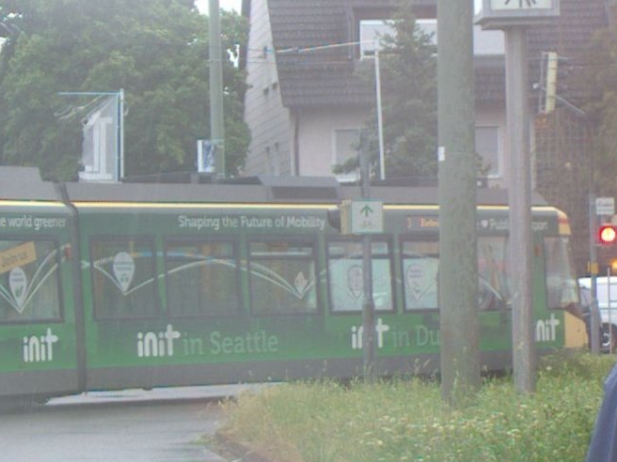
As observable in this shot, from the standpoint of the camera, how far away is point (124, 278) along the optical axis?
46.9 m

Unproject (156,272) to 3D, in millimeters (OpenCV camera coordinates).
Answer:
(-2226, 606, 47353)

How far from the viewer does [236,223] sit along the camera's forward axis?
4872 centimetres

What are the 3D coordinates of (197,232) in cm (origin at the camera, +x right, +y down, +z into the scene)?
(-165, 2, 4795)

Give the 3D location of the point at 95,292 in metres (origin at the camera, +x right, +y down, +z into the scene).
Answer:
(-3.08, 0.88, 46.51)

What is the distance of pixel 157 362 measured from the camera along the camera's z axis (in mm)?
47193

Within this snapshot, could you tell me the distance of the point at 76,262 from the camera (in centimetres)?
4597

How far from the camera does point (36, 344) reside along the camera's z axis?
147 ft

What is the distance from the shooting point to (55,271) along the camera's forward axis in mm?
45451

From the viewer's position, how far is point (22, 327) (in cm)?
4451

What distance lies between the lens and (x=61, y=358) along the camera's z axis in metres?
45.4

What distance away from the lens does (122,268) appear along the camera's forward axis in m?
46.9
